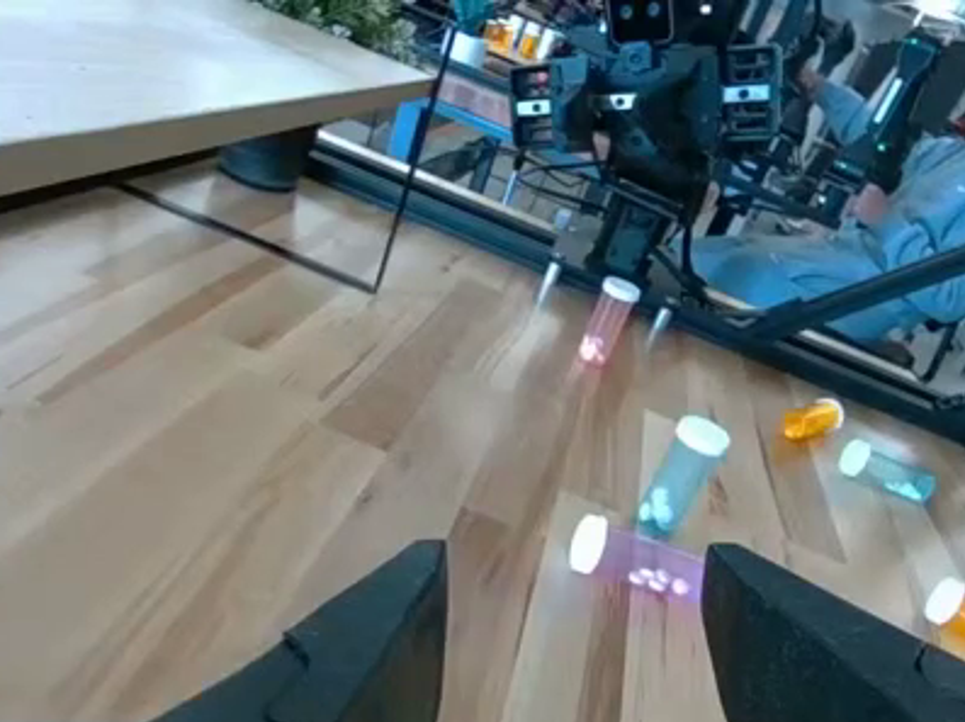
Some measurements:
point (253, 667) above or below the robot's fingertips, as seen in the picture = below
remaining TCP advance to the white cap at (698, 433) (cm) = 27.2
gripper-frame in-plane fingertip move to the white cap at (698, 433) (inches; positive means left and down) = -3.1, 2.9
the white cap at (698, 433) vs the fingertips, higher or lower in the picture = higher
